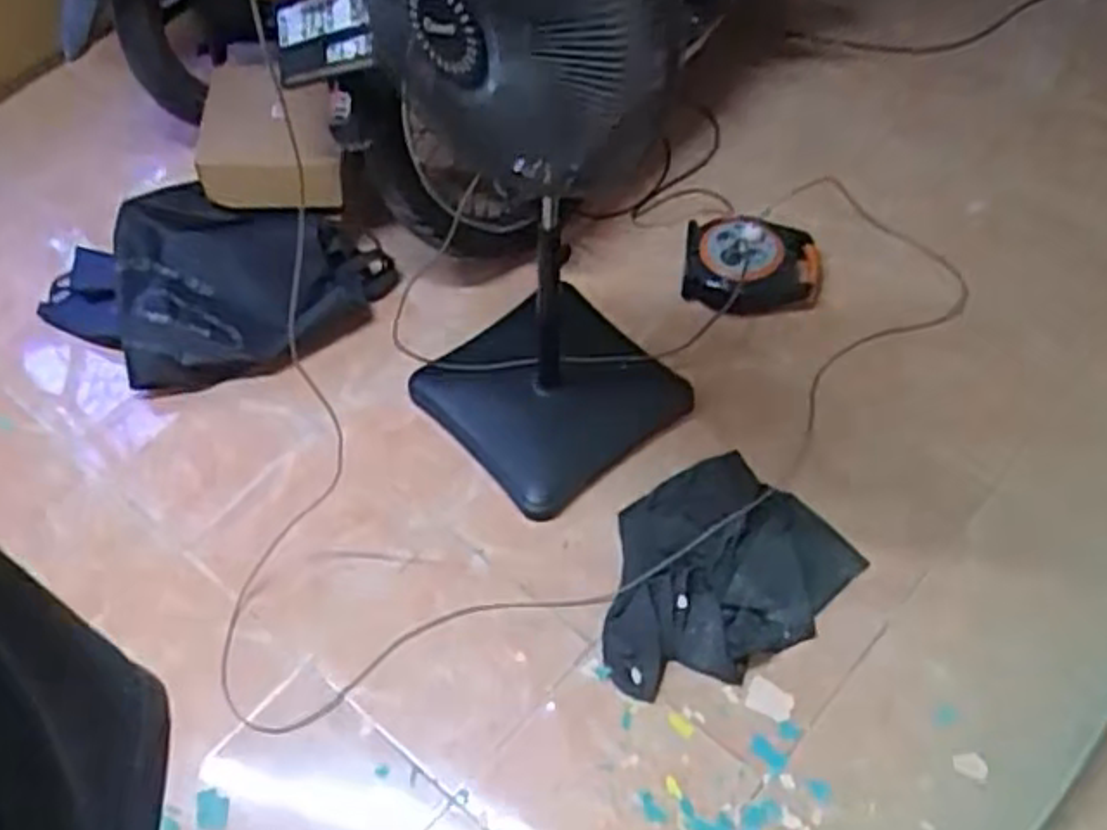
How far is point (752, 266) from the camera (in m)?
1.825
